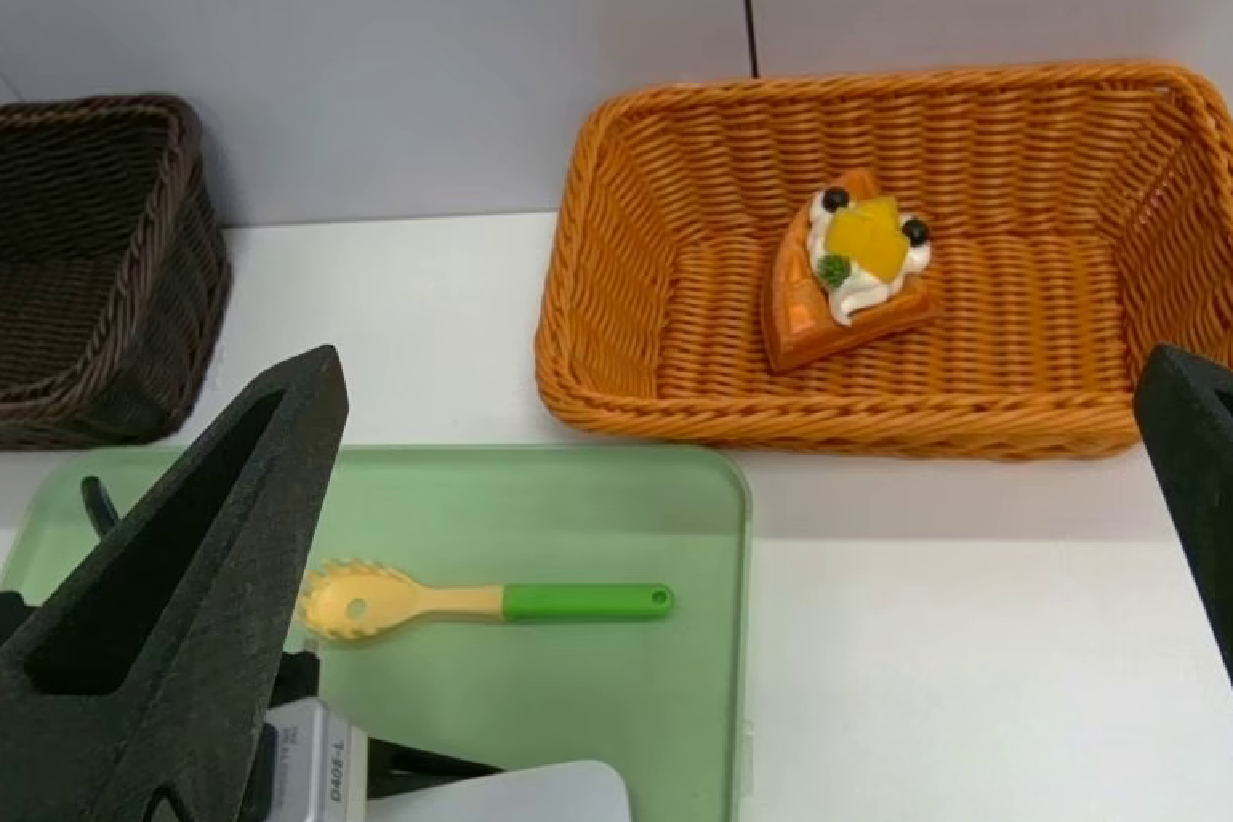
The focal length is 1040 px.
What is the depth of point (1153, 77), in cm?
46.8
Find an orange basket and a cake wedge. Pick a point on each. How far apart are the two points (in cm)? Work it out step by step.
Orange basket: at (1217, 130), depth ≈ 44.9 cm
Cake wedge: at (851, 273), depth ≈ 46.8 cm
Difference across the image ≈ 16.7 cm
Depth difference = 46.8 - 44.9 = 1.9 cm
Total distance = sqrt(difference across the image^2 + depth difference^2) = sqrt(16.7^2 + 1.9^2) = 16.8 cm
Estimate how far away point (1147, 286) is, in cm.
47.9
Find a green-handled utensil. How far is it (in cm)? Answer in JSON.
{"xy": [485, 600], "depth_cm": 46.9}
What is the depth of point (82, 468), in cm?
55.7
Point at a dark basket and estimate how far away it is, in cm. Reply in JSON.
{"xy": [143, 145], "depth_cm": 56.7}
